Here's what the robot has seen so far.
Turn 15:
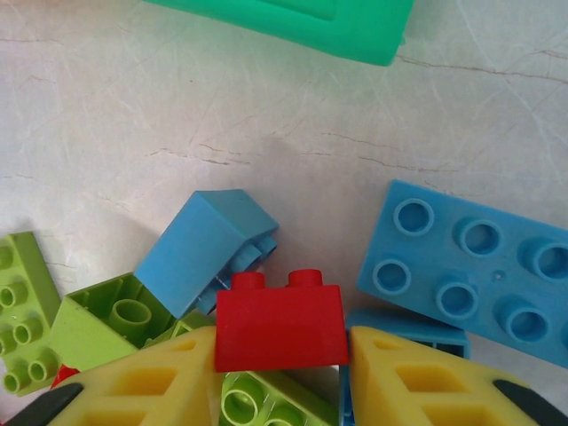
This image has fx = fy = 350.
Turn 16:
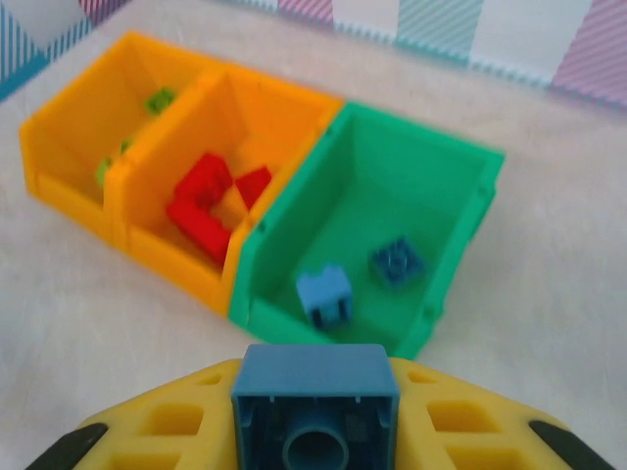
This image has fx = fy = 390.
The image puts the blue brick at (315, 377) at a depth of 74 millimetres.
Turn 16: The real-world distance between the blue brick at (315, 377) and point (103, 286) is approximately 316 millimetres.
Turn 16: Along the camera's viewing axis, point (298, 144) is 352 millimetres out.
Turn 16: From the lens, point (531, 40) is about 370 millimetres away.
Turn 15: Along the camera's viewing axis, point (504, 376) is 64 millimetres out.
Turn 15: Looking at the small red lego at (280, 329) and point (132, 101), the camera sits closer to the small red lego at (280, 329).
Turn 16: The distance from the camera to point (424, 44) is 437 millimetres.
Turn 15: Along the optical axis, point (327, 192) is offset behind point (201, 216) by 21 millimetres.
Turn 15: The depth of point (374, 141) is 109 millimetres.
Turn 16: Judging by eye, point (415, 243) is 311 millimetres from the camera.
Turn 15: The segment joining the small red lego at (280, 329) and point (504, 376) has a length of 45 millimetres.
